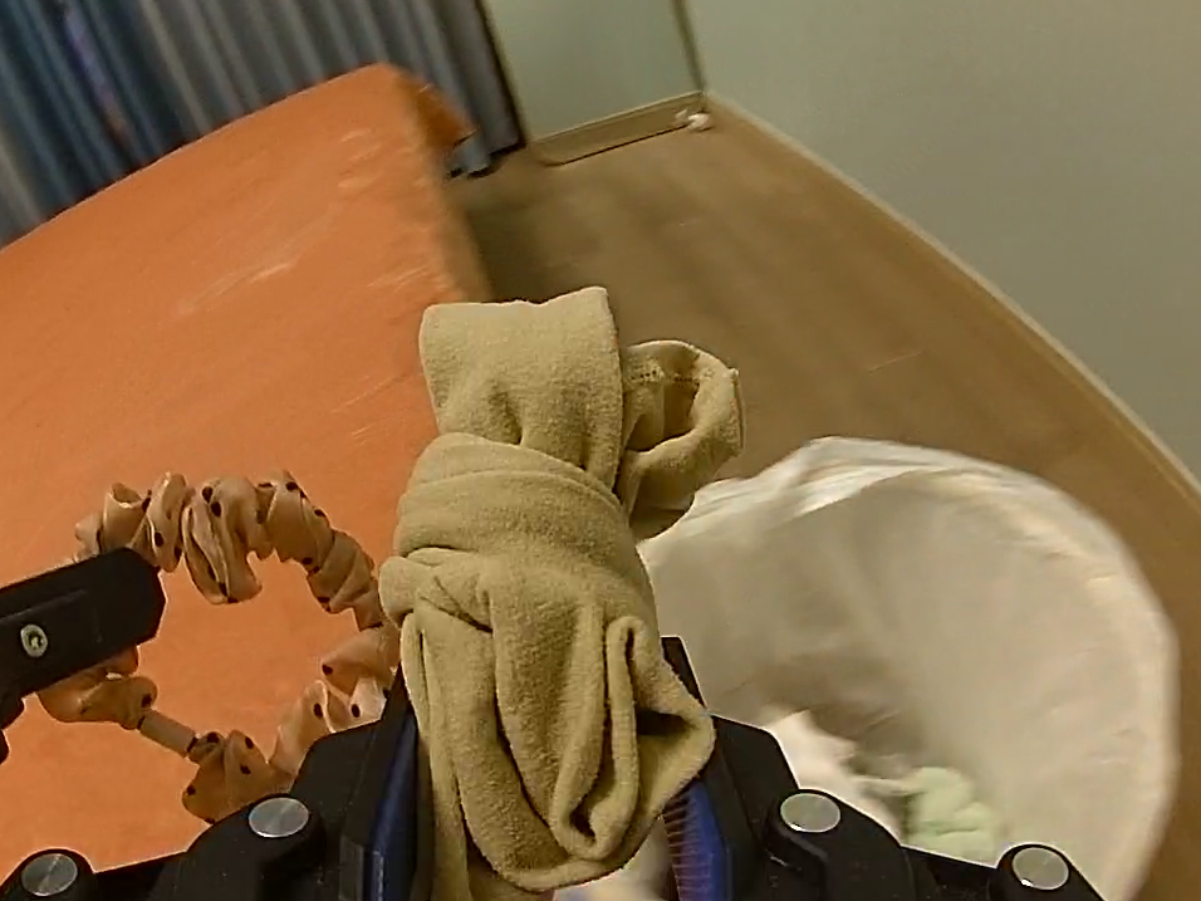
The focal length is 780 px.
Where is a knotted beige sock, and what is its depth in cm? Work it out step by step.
Location: (528, 615)
Endpoints: (403, 673), (698, 700)
Apparent size = √((698 − 403)² + (700 − 673)²) = 296 px
True size ≈ 3.7 cm
Distance = focal length × true size ÷ apparent size = 780 × 3.7 ÷ 296 = 9.8 cm
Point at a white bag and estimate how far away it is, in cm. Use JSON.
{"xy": [955, 602], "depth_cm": 35.0}
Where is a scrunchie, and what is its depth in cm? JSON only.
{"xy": [239, 539], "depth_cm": 13.4}
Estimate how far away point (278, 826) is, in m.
0.071
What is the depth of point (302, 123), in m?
1.149
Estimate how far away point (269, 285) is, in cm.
72.5
